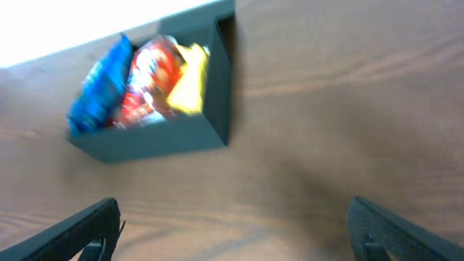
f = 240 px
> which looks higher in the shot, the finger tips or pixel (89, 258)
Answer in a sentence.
The finger tips are higher in the shot.
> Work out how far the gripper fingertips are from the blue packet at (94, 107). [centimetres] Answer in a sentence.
The blue packet at (94, 107) sits 27.4 cm from the gripper's fingertips.
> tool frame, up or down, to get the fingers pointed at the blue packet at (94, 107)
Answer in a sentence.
In the gripper's own frame, the vertical direction toward the blue packet at (94, 107) is down.
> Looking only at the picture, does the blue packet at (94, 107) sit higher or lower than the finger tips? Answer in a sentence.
The blue packet at (94, 107) is higher in the picture.
